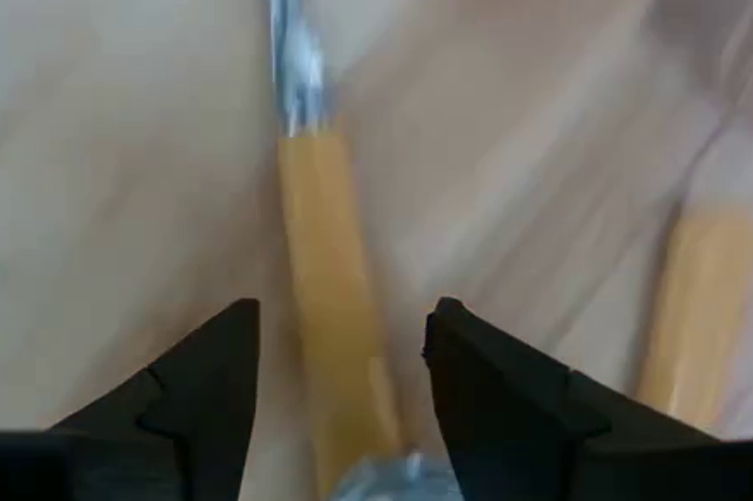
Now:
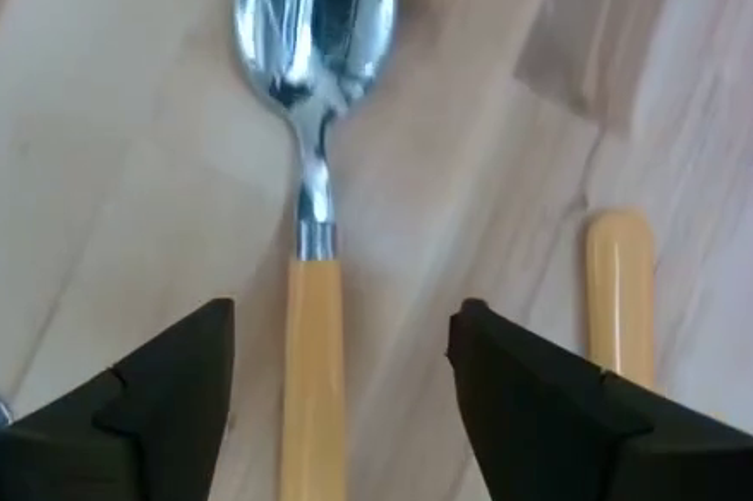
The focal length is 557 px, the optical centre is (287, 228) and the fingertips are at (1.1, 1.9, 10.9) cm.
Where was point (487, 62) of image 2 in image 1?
out of view
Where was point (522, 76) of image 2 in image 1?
[651, 26]
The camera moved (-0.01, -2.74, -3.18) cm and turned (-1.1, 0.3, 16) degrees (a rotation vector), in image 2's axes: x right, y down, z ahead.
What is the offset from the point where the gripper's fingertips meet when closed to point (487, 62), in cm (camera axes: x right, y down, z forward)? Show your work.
Match in image 1: out of view, so can't triangulate
Estimated depth: about 15.9 cm
Right of the camera = (x - centre x) * depth / focal length = (487 - 287) * 15.9 / 557 = 5.7 cm
Down from the camera = (y - centre y) * depth / focal length = (62 - 228) * 15.9 / 557 = -4.7 cm
Offset = (right, down, depth) - fingertips = (5.7, -4.7, 15.9) - (1.1, 1.9, 10.9) = (4.6, -6.6, 5.0) cm
Between the fingers? no
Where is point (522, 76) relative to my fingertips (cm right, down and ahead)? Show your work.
Match in image 1: (651, 26)
Lens distortion: small
Without the rotation = (651, 26) rotated by (1.1, -0.3, -16) degrees = (579, -78)
Parallax in y = -78 - 76 = -154 px
Pixels from centre = -78 - 228 = -306 px
Depth = (focal length * move down - pixels from centre * move ahead) / parallax = (557 * (-2.74) - (-306) * (-3.18)) / (-154) = (-1526.18 - 973.08) / (-154) = -2499.26 / (-154) = 16.2 cm
Right of the camera = (x - centre x) * depth / focal length = (522 - 287) * 16.2 / 557 = 6.8 cm
Down from the camera = (y - centre y) * depth / focal length = (76 - 228) * 16.2 / 557 = -4.4 cm
Offset = (right, down, depth) - fingertips = (6.8, -4.4, 16.2) - (1.1, 1.9, 10.9) = (5.7, -6.3, 5.3) cm
Between the fingers? no
